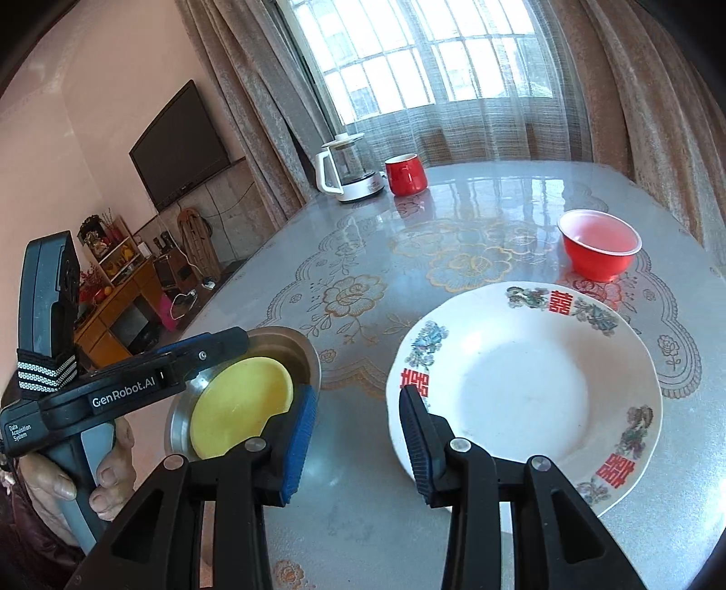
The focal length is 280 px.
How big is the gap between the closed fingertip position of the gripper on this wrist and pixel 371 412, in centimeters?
11.3

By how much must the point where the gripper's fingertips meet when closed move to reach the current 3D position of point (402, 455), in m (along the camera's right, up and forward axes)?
(0.024, -0.041, 0.011)

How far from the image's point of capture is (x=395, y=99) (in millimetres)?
937

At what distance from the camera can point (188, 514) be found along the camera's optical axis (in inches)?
2.00

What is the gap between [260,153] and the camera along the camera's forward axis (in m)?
1.084

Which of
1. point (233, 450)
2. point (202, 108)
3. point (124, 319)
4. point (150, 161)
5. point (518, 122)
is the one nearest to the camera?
point (233, 450)

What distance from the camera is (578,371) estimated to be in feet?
0.535

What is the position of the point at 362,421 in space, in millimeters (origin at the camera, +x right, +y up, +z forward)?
(4, -89, 228)

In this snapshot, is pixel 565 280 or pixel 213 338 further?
pixel 565 280

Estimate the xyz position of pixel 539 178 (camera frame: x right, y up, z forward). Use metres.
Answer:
(0.426, 0.324, 0.491)

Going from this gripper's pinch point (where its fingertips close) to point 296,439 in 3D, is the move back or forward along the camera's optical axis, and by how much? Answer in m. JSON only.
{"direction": "back", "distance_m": 0.045}

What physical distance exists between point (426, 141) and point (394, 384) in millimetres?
1100

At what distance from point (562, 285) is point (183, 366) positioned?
1.177 feet

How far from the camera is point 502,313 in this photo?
21.3 centimetres

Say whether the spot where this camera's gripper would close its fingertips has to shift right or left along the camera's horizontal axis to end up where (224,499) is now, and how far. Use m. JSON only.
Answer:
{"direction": "left", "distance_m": 0.034}

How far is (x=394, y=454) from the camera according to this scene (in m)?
0.196

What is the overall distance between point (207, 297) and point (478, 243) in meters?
1.728

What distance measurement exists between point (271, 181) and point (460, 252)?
3.760ft

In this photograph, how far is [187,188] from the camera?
4.786ft

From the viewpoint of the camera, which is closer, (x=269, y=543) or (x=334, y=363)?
(x=269, y=543)

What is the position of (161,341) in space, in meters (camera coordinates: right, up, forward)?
(-1.846, -0.237, 2.162)

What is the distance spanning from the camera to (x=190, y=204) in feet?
5.198

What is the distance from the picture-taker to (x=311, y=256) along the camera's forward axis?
51.3 centimetres

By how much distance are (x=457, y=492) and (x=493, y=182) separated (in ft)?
2.160

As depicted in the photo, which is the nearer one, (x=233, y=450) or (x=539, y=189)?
(x=233, y=450)

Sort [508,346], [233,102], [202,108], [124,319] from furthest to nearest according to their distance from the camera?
[124,319]
[202,108]
[233,102]
[508,346]

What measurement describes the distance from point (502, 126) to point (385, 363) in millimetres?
1009
